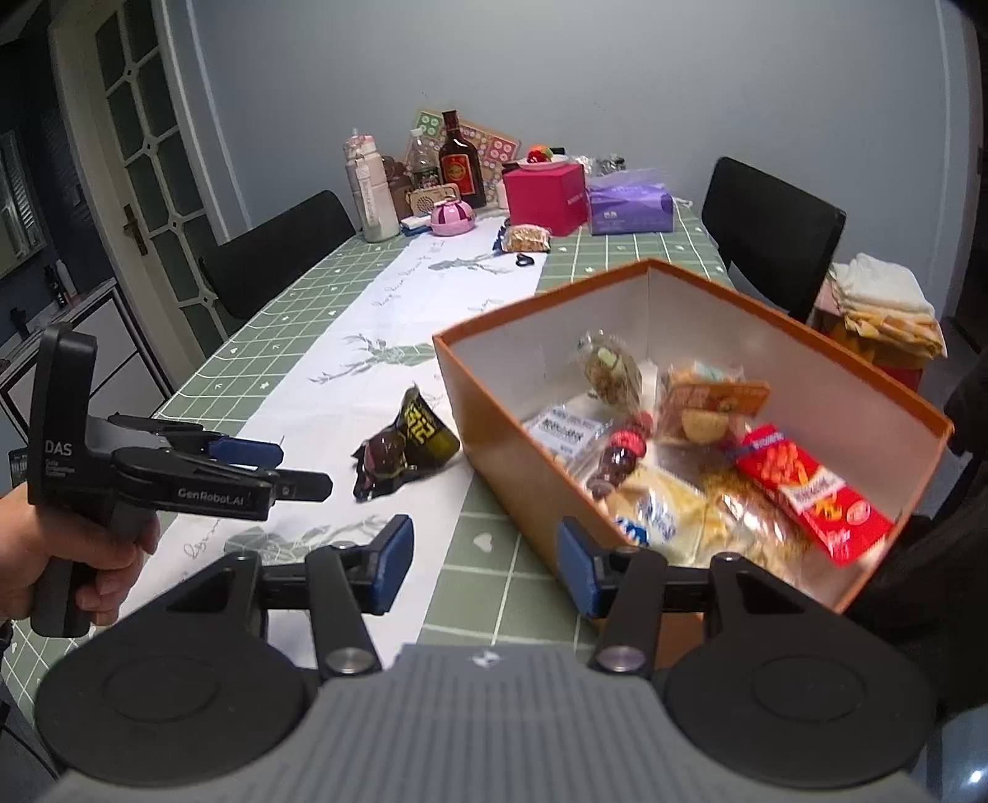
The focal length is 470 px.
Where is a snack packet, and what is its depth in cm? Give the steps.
Location: (413, 447)
Edges: (355, 482), (437, 417)
Size in pixels = √((437 − 355)² + (482 − 417)²) = 105 px
Real size ≈ 8.8 cm
Depth = focal length × real size ÷ size in pixels = 470 × 8.8 ÷ 105 = 39.4 cm
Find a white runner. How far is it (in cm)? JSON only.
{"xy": [347, 386], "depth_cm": 51.3}
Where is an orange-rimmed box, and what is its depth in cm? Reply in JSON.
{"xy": [502, 361], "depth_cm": 36.4}
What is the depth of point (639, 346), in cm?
43.1
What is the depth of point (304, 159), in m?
1.084
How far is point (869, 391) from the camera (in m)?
0.223
